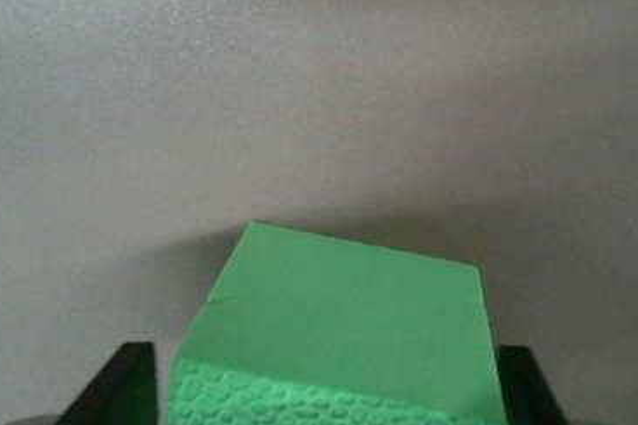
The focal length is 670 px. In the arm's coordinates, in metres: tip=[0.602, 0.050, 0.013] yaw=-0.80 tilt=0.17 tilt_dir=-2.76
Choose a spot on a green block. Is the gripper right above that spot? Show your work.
Green block: at (337, 411)
Where the gripper would land: (325, 396)
Error right in the image ≈ 0.008 m
Error up in the image ≈ 0.026 m (measured in the arm's xy plane; from this camera angle, the point appears below the landing spot)
Image right, in the arm's axes = (cos(yaw), sin(yaw)) = (cos(-0.80), sin(-0.80)) = (0.697, -0.717)
Image up, in the arm's axes = (-sin(yaw), cos(yaw)) = (0.717, 0.697)
Move = error right × image right + error up × image up = 0.008 × (0.697, -0.717) + 0.026 × (0.717, 0.697) = (0.024, 0.012) m
Target = tip + move = (0.602, 0.050) + (0.024, 0.012) = (0.626, 0.062) m
Length of the move = √(0.024² + 0.012²) = 0.027 m
Lined up (within 0.02 m)? 0.027 ≥ 0.02, so no
